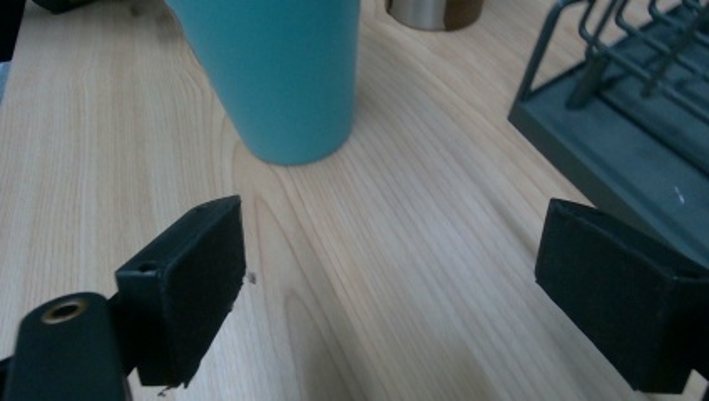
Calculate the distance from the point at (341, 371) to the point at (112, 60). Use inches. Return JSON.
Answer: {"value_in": 9.8}
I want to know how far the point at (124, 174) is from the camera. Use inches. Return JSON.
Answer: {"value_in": 7.1}
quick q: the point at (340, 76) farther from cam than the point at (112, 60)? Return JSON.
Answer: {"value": false}
